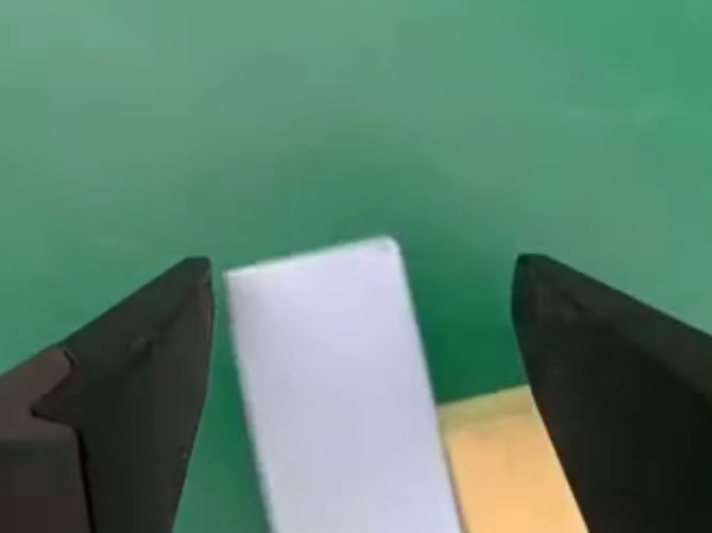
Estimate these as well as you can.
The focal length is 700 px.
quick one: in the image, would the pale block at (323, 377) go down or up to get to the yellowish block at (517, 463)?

down

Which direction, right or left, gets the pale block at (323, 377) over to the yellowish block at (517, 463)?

right

